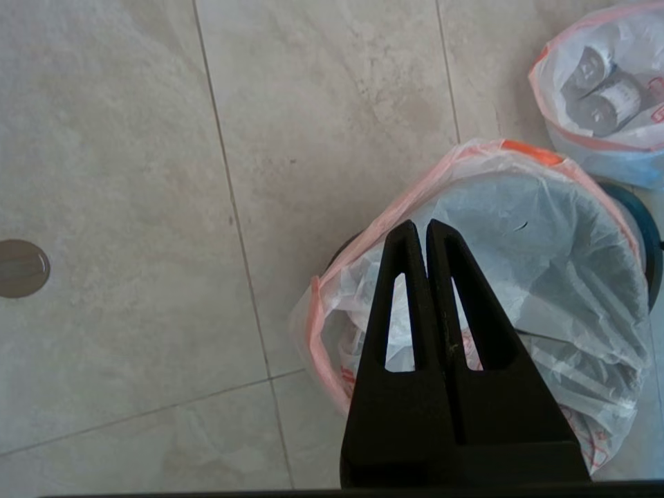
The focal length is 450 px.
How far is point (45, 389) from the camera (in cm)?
46.8
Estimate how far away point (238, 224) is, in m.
0.531
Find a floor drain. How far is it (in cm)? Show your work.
Pixel: (13, 269)
Opposite edges: (13, 239), (13, 297)
Size in pixels = 297 − 239 = 58 px
True size ≈ 6.0 cm
Depth = focal length × true size / size in pixels = 450 × 6.0 / 58 = 46.6 cm
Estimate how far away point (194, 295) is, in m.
0.515
